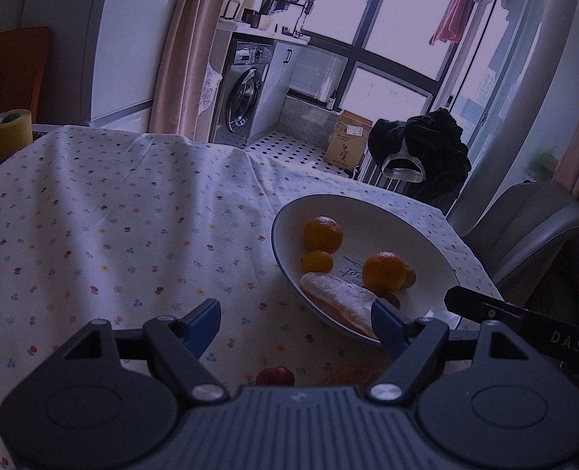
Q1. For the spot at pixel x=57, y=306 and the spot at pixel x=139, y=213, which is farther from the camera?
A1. spot at pixel x=139, y=213

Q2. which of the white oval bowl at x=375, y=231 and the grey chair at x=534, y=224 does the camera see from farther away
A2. grey chair

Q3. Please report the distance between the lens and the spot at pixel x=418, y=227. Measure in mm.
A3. 449

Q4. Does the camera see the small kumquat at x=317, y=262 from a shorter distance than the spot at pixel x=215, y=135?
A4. yes

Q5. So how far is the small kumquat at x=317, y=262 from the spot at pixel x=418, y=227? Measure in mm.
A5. 251

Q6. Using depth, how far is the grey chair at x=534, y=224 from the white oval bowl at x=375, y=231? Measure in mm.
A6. 934

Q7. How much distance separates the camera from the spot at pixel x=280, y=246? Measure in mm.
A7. 264

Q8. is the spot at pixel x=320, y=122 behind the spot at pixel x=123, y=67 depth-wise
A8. yes

